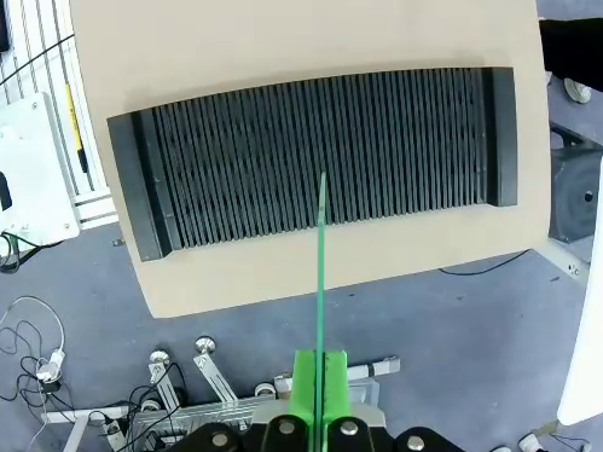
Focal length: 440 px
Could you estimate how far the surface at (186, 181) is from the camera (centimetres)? 50.4 cm
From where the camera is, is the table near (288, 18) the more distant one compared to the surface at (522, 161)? no
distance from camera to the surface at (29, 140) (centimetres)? 59.7 cm
